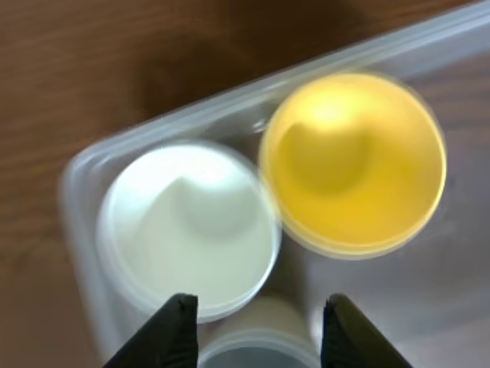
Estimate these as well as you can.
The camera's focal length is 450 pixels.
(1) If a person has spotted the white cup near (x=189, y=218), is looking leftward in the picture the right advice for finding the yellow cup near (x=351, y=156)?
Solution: no
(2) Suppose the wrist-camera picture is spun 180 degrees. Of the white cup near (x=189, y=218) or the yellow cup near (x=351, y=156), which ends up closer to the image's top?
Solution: the white cup
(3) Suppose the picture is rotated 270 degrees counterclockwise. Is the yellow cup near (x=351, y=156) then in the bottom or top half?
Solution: bottom
